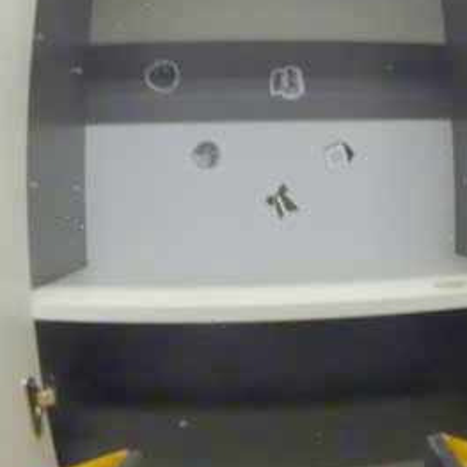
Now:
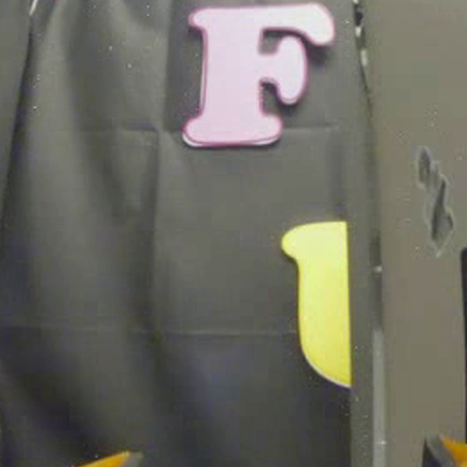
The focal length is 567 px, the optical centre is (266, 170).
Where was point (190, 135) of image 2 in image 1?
out of view
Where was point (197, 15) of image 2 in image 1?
out of view
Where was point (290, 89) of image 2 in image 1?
out of view
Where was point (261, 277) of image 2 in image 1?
hidden
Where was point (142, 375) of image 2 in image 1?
out of view
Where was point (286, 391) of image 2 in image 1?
hidden
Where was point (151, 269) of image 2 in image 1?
out of view
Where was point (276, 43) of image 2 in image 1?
out of view
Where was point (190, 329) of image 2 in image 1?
out of view
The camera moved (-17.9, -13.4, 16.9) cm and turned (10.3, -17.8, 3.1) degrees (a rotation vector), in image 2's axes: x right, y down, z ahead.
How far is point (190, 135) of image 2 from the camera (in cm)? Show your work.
Same point in image 1: out of view, so can't triangulate
Depth by eye ≈ 113.9 cm
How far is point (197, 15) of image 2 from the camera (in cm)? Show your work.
Same point in image 1: out of view, so can't triangulate
Depth by eye ≈ 125.3 cm
